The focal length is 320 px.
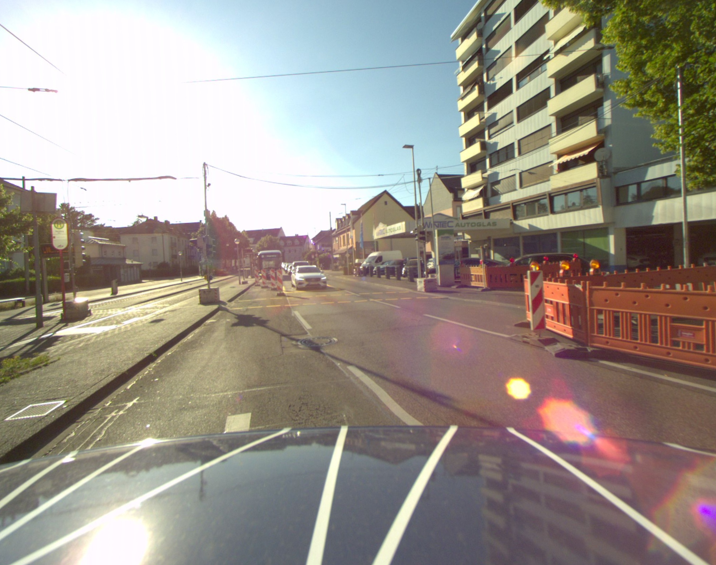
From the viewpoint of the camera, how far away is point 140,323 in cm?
1060

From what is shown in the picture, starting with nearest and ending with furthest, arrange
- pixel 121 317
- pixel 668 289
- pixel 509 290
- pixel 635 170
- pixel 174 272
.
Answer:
1. pixel 668 289
2. pixel 121 317
3. pixel 509 290
4. pixel 635 170
5. pixel 174 272

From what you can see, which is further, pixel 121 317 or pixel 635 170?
pixel 635 170

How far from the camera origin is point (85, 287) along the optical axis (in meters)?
34.7

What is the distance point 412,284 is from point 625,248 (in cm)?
1274

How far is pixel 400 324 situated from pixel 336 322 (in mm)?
1738

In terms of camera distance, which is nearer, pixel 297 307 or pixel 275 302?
pixel 297 307

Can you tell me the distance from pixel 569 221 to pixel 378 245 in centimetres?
3410

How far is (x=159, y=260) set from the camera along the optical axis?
7336 cm

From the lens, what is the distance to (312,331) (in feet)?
26.1

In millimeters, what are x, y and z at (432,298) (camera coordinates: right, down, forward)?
(3255, 667, 14667)

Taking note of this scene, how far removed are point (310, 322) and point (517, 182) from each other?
2452cm

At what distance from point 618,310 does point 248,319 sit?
29.4 feet

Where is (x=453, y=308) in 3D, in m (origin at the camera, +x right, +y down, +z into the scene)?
(3.21, 0.86, 11.24)

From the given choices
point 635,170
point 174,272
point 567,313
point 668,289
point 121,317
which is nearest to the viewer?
point 567,313

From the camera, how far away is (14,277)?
27.0m

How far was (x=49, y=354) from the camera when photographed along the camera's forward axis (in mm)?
7031

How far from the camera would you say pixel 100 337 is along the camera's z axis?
8921mm

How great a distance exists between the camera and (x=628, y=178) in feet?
61.5

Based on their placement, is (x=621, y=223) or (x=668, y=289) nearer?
(x=668, y=289)

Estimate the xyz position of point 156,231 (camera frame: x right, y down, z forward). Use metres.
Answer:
(-47.34, -12.08, 73.03)

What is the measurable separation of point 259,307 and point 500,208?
2361 cm

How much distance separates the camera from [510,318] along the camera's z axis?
918 centimetres
